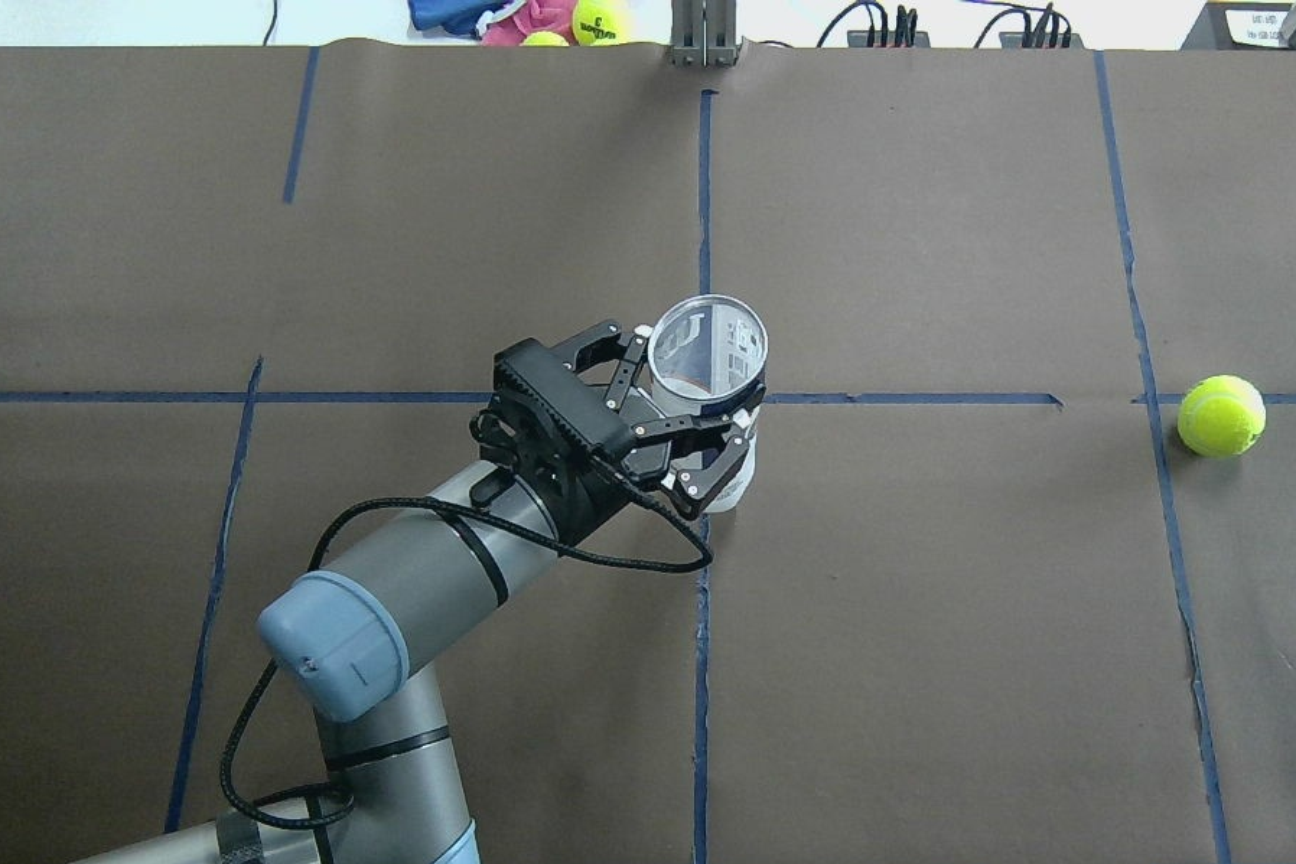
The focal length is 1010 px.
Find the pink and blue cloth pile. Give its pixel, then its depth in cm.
(487, 22), 115.9 cm
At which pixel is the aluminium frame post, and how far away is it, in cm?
(703, 32), 99.1 cm
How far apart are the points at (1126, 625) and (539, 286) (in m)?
0.596
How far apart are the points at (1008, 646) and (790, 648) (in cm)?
17.7
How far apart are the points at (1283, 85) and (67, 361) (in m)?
1.200
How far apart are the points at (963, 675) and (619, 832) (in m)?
0.298
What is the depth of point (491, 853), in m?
0.761
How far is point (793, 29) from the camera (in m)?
1.185
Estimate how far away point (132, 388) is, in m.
0.895
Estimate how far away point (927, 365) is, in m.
0.909
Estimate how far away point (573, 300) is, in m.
0.931
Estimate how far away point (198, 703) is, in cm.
79.6
